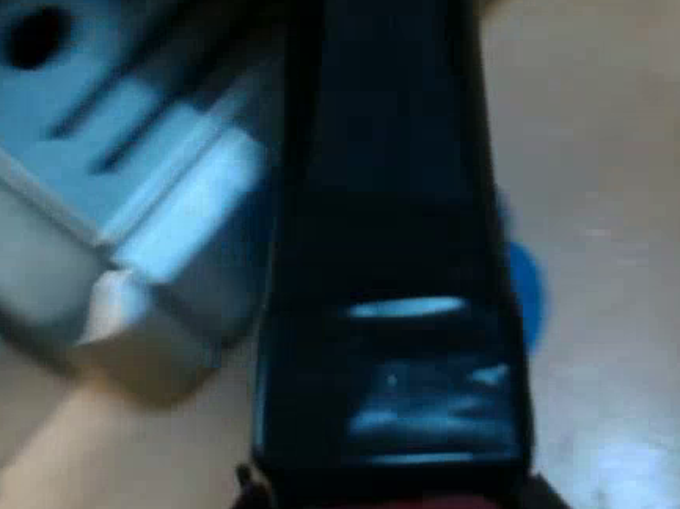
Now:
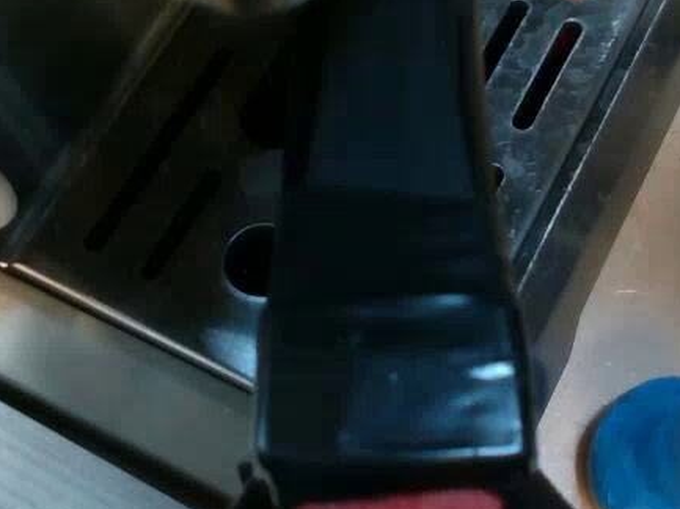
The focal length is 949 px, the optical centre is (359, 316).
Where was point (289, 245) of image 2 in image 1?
moved
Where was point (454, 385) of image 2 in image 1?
moved
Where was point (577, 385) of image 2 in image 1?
hidden
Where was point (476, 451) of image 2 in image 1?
moved
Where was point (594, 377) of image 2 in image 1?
hidden
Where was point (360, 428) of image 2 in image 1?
moved
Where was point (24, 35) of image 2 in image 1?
out of view
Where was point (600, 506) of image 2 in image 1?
hidden
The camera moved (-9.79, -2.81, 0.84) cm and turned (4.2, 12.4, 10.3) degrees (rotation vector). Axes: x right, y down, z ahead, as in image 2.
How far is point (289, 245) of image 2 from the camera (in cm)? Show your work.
In image 1: it moved, so can't triangulate
Depth by eye ~ 9.2 cm
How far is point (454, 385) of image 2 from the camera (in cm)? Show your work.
In image 1: it moved, so can't triangulate
Depth by eye ~ 8.8 cm
